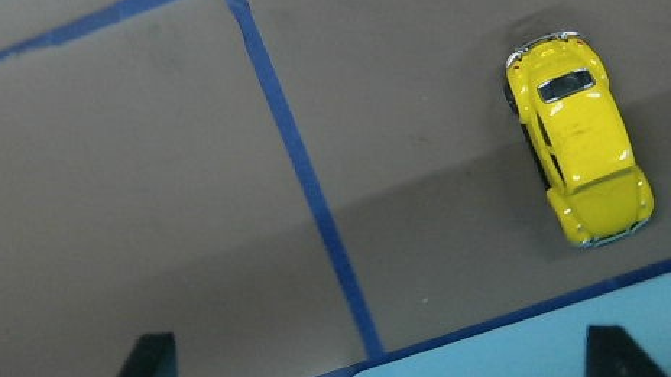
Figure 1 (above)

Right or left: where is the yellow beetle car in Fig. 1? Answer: Right.
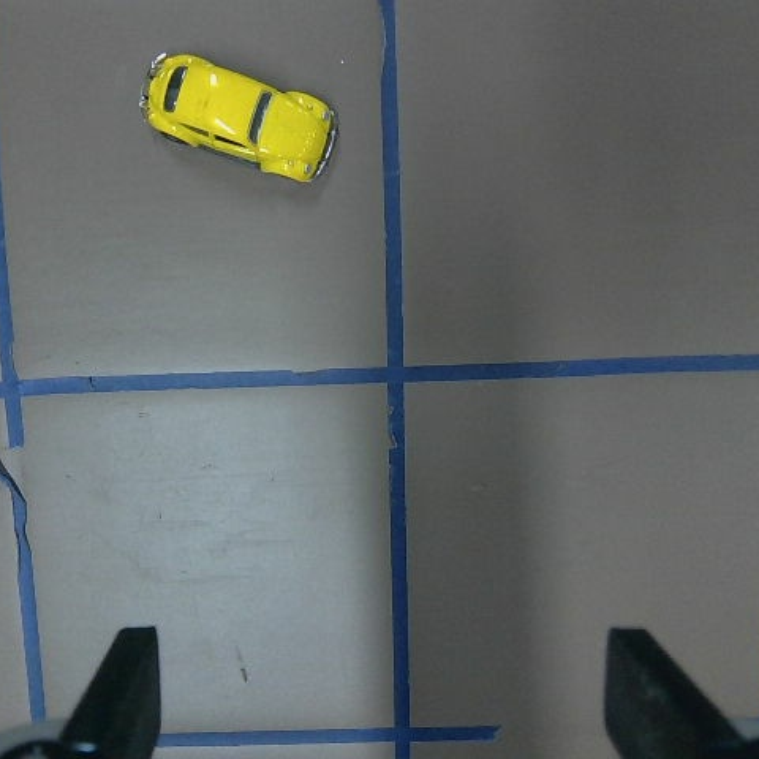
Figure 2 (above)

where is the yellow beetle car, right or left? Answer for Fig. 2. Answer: Left.
